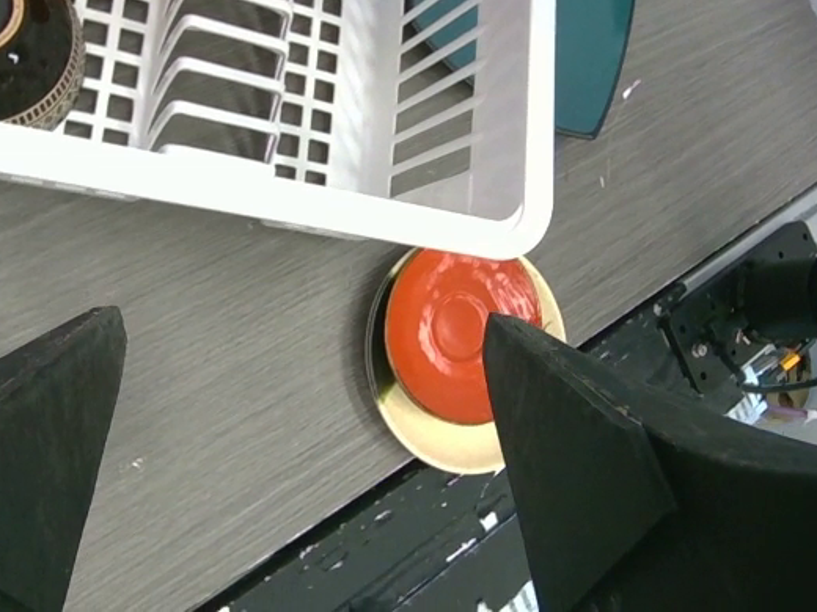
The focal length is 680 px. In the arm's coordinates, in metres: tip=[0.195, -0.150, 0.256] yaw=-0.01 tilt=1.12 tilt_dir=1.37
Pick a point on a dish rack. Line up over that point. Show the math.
Dish rack: at (360, 137)
Going straight down, the gripper lands at: (138, 356)
Gap right in the image ≈ 0.128 m
Gap up in the image ≈ 0.138 m
Image right, in the arm's axes = (cos(yaw), sin(yaw)) = (cos(-0.01), sin(-0.01)) = (1.000, -0.010)
Image up, in the arm's axes = (-sin(yaw), cos(yaw)) = (0.010, 1.000)
Move = gap right × image right + gap up × image up = 0.128 × (1.000, -0.010) + 0.138 × (0.010, 1.000) = (0.129, 0.137) m
Target = tip + move = (0.195, -0.150) + (0.129, 0.137) = (0.324, -0.013) m
Distance to move = √(0.129² + 0.137²) = 0.188 m
Lined up to begin with (within 0.02 m)? 0.188 ≥ 0.02, so no
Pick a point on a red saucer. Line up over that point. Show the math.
Red saucer: at (453, 286)
Going straight down, the gripper lands at: (138, 356)
Gap right in the image ≈ 0.191 m
Gap up in the image ≈ 0.047 m
Image right, in the arm's axes = (cos(yaw), sin(yaw)) = (cos(-0.01), sin(-0.01)) = (1.000, -0.010)
Image up, in the arm's axes = (-sin(yaw), cos(yaw)) = (0.010, 1.000)
Move = gap right × image right + gap up × image up = 0.191 × (1.000, -0.010) + 0.047 × (0.010, 1.000) = (0.191, 0.045) m
Target = tip + move = (0.195, -0.150) + (0.191, 0.045) = (0.386, -0.105) m
Distance to move = √(0.191² + 0.045²) = 0.196 m
Lined up to begin with (within 0.02 m)? 0.196 ≥ 0.02, so no
